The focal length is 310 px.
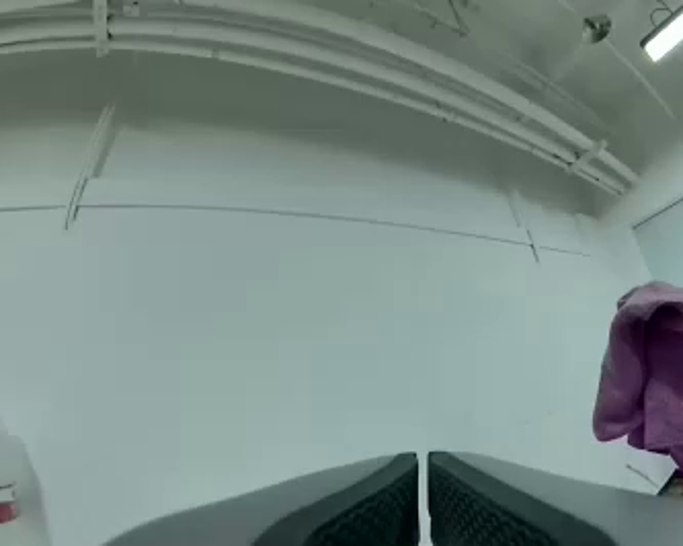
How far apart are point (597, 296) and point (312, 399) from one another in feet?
6.78

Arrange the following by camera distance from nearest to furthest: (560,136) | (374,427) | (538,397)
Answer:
(374,427) < (538,397) < (560,136)

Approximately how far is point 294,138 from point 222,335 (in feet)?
3.62

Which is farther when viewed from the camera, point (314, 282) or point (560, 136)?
point (560, 136)

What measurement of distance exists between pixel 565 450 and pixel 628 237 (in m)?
1.97

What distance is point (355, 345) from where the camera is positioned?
121.3 cm

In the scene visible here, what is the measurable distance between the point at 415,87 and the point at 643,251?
2.31 m

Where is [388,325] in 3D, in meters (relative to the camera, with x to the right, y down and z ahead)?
(0.195, 0.221, 1.285)

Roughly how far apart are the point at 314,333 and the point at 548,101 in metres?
2.36

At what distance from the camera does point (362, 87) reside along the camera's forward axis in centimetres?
141.0

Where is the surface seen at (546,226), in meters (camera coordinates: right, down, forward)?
(1.431, -0.364, 1.885)

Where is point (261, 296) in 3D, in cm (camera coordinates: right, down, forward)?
(-31.2, 8.8, 122.3)

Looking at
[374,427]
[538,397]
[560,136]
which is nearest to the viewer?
[374,427]

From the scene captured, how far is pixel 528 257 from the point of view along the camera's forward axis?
5.539ft

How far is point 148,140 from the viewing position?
142.9 cm

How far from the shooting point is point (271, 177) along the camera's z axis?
1.50 meters

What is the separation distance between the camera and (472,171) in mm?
1921

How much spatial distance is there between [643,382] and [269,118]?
1.92 meters

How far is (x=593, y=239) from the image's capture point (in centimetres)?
203.1

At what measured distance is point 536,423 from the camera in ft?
3.90

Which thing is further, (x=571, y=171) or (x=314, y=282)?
(x=571, y=171)

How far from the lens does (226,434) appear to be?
964mm
